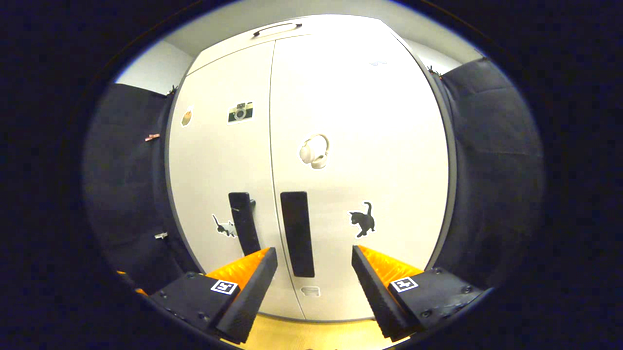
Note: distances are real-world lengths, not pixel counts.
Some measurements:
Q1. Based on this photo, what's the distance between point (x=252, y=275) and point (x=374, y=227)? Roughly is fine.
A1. roughly 172 millimeters

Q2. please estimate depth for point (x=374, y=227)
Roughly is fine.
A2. roughly 197 millimeters

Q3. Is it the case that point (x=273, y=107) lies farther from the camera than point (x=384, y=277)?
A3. yes

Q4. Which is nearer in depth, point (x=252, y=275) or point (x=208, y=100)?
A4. point (x=252, y=275)

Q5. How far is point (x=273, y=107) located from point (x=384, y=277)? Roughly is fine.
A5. roughly 248 millimeters

